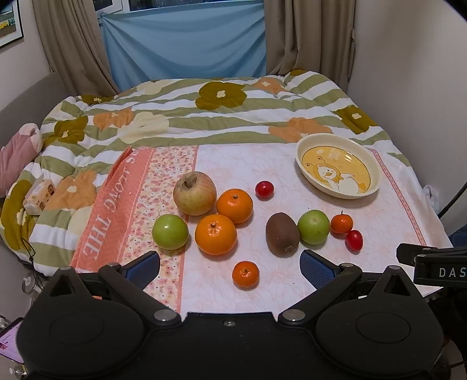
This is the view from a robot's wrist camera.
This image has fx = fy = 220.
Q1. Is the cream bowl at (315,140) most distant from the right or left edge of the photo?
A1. Left.

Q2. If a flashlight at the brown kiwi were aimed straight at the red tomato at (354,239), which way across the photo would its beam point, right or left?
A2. Right.

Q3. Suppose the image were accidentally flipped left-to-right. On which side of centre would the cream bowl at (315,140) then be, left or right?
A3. Left.

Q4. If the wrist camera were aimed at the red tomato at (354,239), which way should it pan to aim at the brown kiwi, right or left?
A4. Left.

